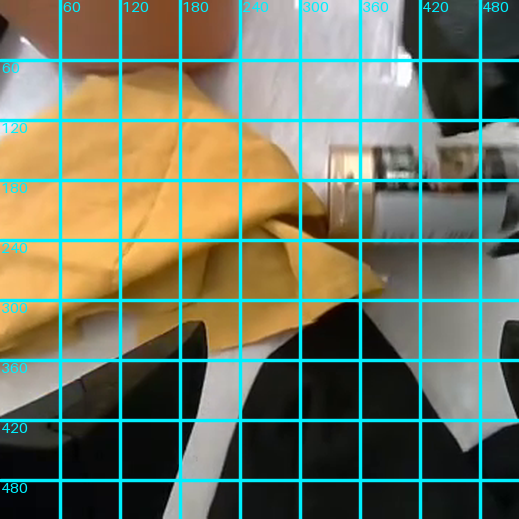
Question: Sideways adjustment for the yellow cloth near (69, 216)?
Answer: Left 15.0 centimeters.

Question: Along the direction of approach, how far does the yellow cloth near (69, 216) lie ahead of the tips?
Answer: 15.9 centimeters.

